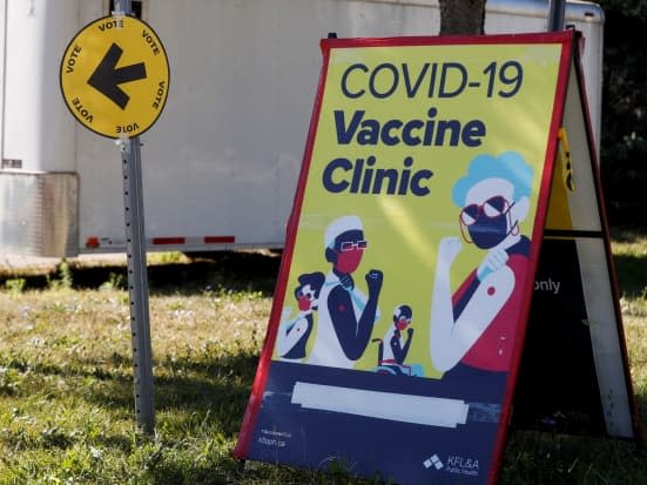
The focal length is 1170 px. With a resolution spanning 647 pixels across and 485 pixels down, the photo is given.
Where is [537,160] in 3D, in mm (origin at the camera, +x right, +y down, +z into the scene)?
(848, -326, 4625)

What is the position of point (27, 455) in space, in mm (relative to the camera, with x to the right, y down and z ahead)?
(-1330, 956, 5263)

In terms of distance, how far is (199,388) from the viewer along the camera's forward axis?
267 inches

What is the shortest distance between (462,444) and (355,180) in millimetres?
1279

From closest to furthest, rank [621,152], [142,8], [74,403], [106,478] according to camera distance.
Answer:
1. [106,478]
2. [74,403]
3. [142,8]
4. [621,152]

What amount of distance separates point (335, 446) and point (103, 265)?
8219mm

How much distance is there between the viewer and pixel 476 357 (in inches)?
177

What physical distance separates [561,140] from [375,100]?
0.83 meters

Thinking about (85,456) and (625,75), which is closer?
(85,456)

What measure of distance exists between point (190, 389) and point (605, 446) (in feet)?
8.05

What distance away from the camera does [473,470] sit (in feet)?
14.1

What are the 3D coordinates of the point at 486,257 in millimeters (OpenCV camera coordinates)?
(646, 60, 4615)

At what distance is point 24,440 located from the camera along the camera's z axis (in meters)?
5.53

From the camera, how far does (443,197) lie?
4804 mm

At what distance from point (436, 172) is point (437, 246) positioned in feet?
1.09

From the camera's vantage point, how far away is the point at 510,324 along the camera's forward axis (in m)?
4.47

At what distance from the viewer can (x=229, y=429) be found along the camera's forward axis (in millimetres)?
5766

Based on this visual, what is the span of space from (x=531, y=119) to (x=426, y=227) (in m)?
0.61

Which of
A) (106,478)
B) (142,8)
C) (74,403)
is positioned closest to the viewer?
(106,478)

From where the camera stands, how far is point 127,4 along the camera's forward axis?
534 cm

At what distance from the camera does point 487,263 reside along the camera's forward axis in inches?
181

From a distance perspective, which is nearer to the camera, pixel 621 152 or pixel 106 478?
pixel 106 478

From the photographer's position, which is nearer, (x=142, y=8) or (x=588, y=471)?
(x=588, y=471)
